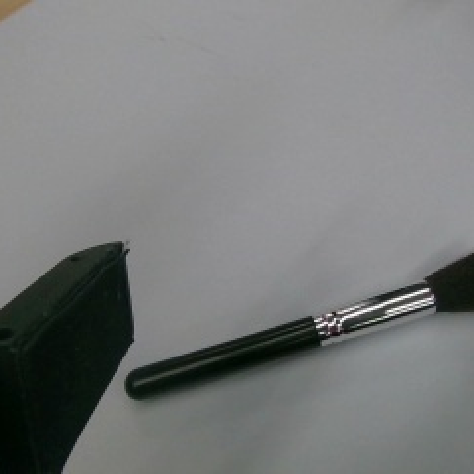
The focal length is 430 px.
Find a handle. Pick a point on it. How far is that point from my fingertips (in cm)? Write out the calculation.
Where the fingertips would meet: pixel (311, 261), depth ≈ 11.2 cm
Handle: pixel (289, 338), depth ≈ 15.9 cm
Ahead = object depth - fingertip depth = 15.9 - 11.2 = 4.7 cm
Right of the fingertips ≈ -0.4 cm
Down from the fingertips ≈ 3.2 cm
Total distance = √(ahead² + right² + down²) = √(4.7² + (-0.4)² + 3.2²) = 5.7 cm
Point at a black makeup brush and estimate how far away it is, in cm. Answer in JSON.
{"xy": [465, 287], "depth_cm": 15.7}
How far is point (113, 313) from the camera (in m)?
0.085
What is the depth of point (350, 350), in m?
0.164
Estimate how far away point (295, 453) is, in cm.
15.0
